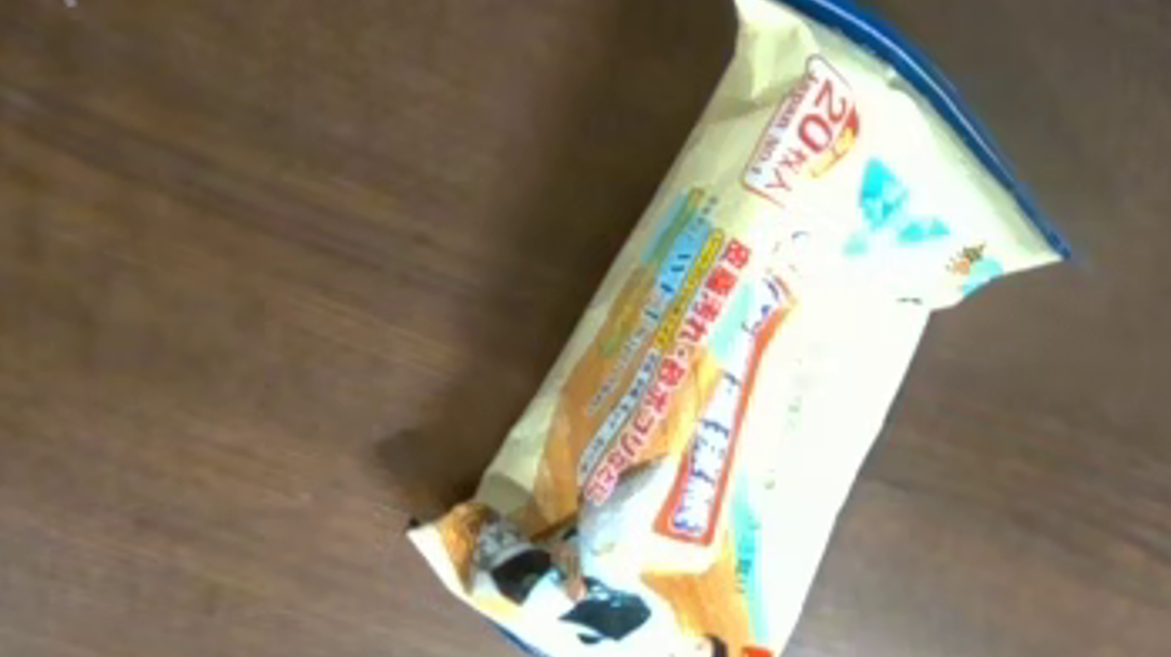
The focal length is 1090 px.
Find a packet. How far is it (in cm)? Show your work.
Location: (840, 216)
Edges: (546, 655), (934, 71)
Span in pixels = sqrt((934 - 546)^2 + (655 - 71)^2) = 701 px
True span ≈ 19.8 cm
Distance from the camera = focal length * true span / span in pixels = 1090 * 19.8 / 701 = 30.8 cm
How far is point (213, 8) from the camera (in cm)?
31.0
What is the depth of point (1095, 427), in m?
0.378
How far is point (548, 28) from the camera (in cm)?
32.6
